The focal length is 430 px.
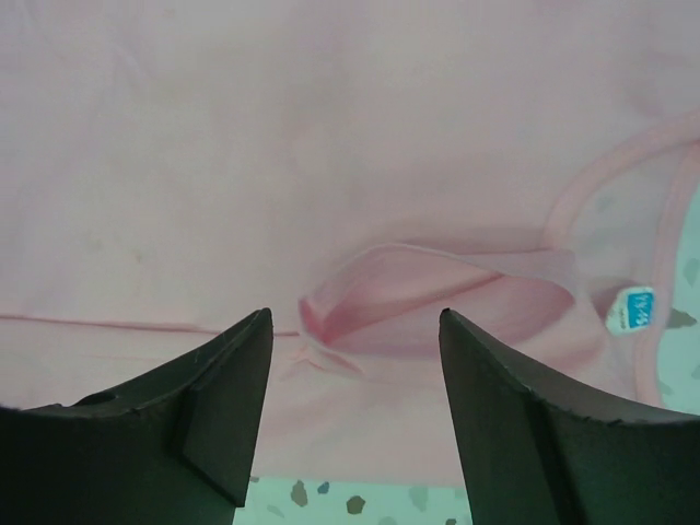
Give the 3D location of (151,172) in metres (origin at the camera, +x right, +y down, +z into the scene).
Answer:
(-0.125, -0.059, 0.259)

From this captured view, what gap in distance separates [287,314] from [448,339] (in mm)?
151

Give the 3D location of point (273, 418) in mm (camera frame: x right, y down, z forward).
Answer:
(-56, 99, 284)

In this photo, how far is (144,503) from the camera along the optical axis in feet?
0.22

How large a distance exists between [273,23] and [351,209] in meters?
0.11

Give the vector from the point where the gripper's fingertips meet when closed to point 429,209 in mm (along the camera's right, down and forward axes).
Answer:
(41, -51, 90)

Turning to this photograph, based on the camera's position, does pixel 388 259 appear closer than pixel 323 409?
Yes

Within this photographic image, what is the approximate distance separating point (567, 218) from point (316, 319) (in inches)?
6.04

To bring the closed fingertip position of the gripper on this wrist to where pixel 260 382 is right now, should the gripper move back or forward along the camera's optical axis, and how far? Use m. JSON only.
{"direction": "back", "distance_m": 0.019}

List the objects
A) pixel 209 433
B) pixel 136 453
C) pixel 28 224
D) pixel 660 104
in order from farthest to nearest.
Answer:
pixel 28 224
pixel 660 104
pixel 209 433
pixel 136 453

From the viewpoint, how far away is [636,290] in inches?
9.15

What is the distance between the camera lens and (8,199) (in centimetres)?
27.7

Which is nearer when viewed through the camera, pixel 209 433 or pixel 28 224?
pixel 209 433

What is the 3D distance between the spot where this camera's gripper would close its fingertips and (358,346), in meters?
0.12

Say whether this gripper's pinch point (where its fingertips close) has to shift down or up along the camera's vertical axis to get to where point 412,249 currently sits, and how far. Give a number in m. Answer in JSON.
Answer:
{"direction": "up", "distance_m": 0.029}

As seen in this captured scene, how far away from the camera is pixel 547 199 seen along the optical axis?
229mm

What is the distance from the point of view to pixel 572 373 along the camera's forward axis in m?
0.25

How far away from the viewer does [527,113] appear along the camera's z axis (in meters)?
0.22

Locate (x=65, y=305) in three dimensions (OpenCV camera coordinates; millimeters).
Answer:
(-199, 25, 289)

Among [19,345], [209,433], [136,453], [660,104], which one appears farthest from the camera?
[19,345]

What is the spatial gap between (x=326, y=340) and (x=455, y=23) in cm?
18.9

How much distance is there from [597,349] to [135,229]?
0.29 meters

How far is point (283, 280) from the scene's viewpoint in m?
0.26

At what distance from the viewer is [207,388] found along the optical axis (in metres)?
0.09

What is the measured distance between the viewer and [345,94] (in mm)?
233

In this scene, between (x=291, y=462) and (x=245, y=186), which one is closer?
(x=245, y=186)

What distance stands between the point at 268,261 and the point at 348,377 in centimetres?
8.7
